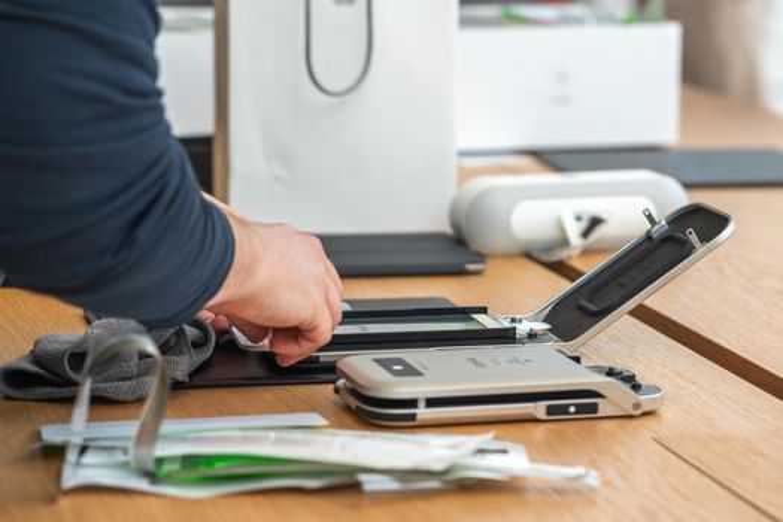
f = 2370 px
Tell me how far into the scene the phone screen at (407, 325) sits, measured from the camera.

Around 75.4in

